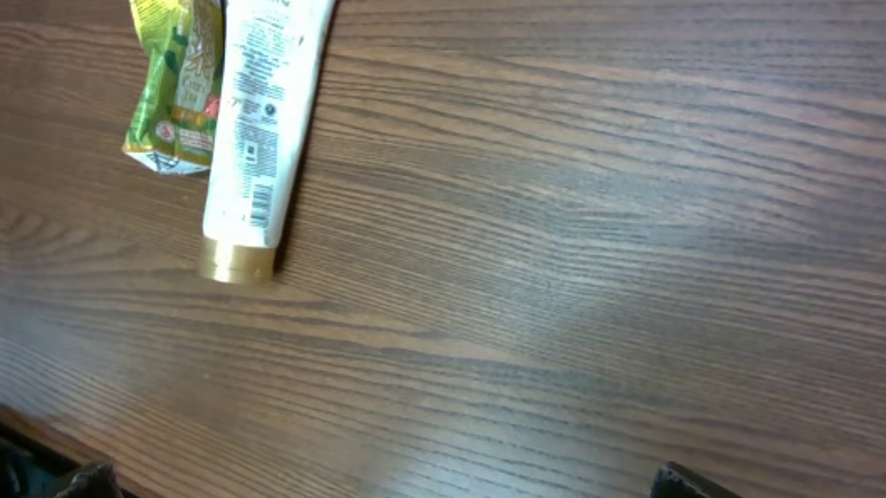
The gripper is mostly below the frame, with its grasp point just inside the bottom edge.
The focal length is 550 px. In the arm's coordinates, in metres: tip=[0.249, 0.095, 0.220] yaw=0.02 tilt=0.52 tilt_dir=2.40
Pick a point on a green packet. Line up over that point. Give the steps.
Green packet: pixel (175, 111)
Where the gripper would land: (540, 325)
Gap right in the picture: about -0.229 m
Gap up in the picture: about 0.133 m
Picture right, in the arm's axes = (cos(yaw), sin(yaw)) = (cos(0.02), sin(0.02)) = (1.000, 0.020)
Picture up, in the arm's axes = (-sin(yaw), cos(yaw)) = (-0.020, 1.000)
Move = gap right * picture right + gap up * picture up = -0.229 * (1.000, 0.020) + 0.133 * (-0.020, 1.000) = (-0.232, 0.128) m
Goal = tip + move = (0.249, 0.095) + (-0.232, 0.128) = (0.017, 0.223) m
Length of the move = sqrt((-0.232)^2 + 0.128^2) = 0.265 m
Lined up already (within 0.02 m)? 0.265 >= 0.02, so no
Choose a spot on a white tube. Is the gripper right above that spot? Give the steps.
White tube: pixel (276, 20)
Where the gripper would land: (540, 325)
Gap right in the picture: about -0.151 m
Gap up in the picture: about 0.178 m
Picture right, in the arm's axes = (cos(yaw), sin(yaw)) = (cos(0.02), sin(0.02)) = (1.000, 0.020)
Picture up, in the arm's axes = (-sin(yaw), cos(yaw)) = (-0.020, 1.000)
Move = gap right * picture right + gap up * picture up = -0.151 * (1.000, 0.020) + 0.178 * (-0.020, 1.000) = (-0.155, 0.175) m
Goal = tip + move = (0.249, 0.095) + (-0.155, 0.175) = (0.094, 0.270) m
Length of the move = sqrt((-0.155)^2 + 0.175^2) = 0.234 m
Lined up (within 0.02 m)? 0.234 >= 0.02, so no
